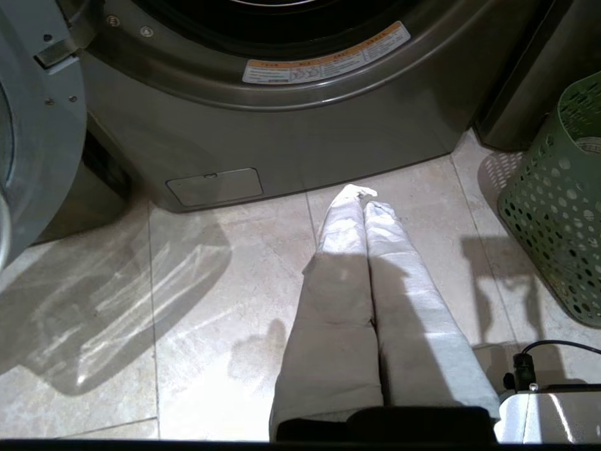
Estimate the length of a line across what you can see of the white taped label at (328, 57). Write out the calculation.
True span: about 24.0 cm
Endpoints: (243, 80), (410, 37)
Span in pixels = sqrt((410 - 243)^2 + (80 - 37)^2) = 172 px
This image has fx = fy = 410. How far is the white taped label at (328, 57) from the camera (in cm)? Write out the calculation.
Depth = focal length * true span / span in pixels = 410 * 24.0 / 172 = 57.2 cm
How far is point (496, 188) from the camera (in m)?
0.866
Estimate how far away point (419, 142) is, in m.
0.784
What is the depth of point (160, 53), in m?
0.486
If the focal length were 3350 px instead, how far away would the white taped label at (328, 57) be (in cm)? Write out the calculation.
Depth = focal length * true span / span in pixels = 3350 * 24.0 / 172 = 467.4 cm
